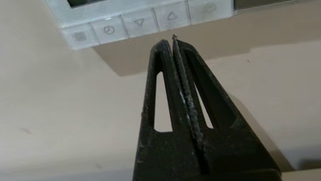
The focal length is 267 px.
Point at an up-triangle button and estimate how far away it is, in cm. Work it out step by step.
Position in the image: (171, 16)
Opposite edges: (156, 20), (187, 12)
Size in the image = sqrt((187 - 156)^2 + (20 - 12)^2) = 32 px
True size ≈ 1.5 cm
Distance = focal length * true size / size in the image = 267 * 1.5 / 32 = 12.5 cm
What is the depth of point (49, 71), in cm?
17.7
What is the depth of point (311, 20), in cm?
14.9
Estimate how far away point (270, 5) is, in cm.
12.3
